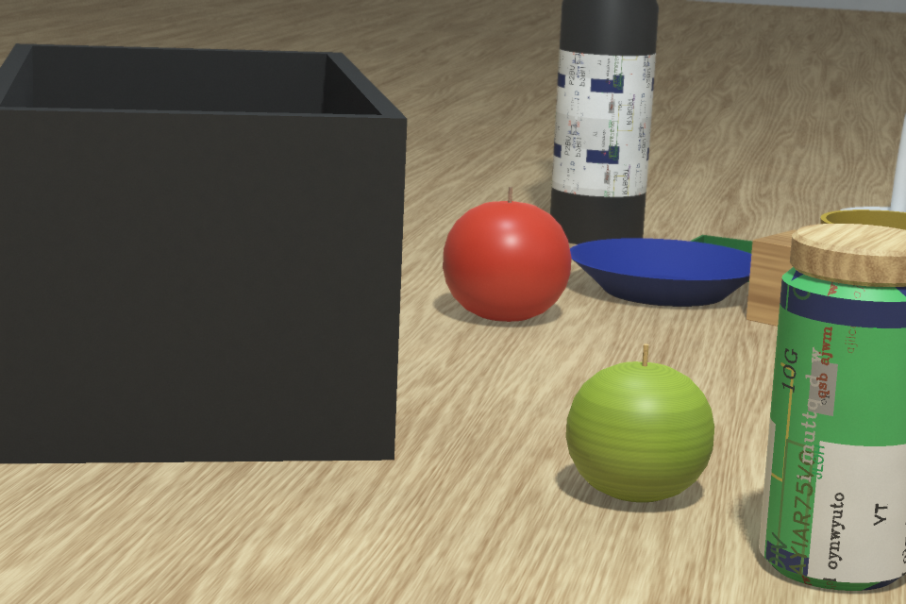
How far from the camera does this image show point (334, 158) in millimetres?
881

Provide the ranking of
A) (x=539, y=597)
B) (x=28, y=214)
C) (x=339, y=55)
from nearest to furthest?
(x=539, y=597)
(x=28, y=214)
(x=339, y=55)

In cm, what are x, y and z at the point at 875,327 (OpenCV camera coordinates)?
(16.9, 1.0, 74.5)

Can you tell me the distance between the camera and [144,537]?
803 millimetres

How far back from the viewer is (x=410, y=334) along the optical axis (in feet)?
3.829

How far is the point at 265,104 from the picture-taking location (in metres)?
1.159

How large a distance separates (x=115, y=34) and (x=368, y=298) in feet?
7.115

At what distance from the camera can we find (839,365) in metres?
0.752

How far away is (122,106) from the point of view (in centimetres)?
114.5

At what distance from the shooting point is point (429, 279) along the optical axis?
132.2 cm

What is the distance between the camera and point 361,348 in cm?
90.5

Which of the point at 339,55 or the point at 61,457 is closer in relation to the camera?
the point at 61,457

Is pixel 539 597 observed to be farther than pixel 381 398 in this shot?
No

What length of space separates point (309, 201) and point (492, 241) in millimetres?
302

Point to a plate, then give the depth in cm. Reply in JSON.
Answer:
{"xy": [663, 265], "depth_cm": 135.9}

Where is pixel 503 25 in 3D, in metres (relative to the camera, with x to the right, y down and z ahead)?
(0.093, -0.511, 3.444)

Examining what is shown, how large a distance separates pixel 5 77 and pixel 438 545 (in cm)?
35.5

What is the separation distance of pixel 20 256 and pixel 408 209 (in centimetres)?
74.1
